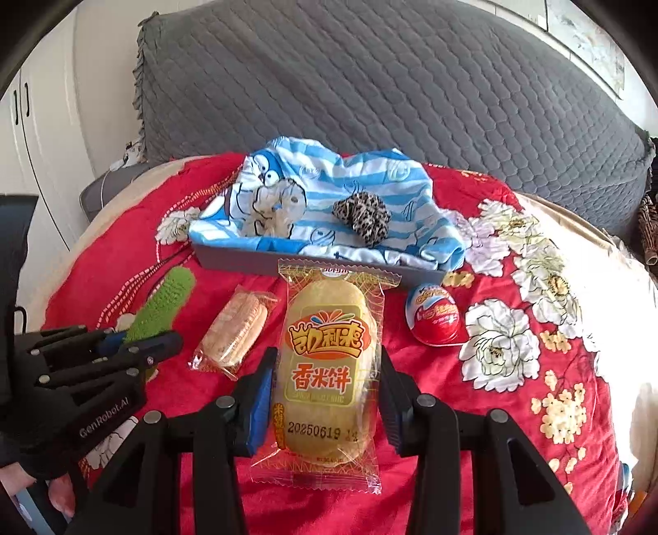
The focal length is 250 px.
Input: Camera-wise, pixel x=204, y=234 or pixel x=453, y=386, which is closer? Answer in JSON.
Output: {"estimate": "pixel x=453, y=386"}
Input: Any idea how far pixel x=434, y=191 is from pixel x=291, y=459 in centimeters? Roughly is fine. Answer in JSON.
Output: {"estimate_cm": 46}
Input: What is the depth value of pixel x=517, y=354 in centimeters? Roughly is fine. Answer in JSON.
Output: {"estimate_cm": 19}
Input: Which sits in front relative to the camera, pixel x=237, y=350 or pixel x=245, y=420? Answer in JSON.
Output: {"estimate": "pixel x=245, y=420"}
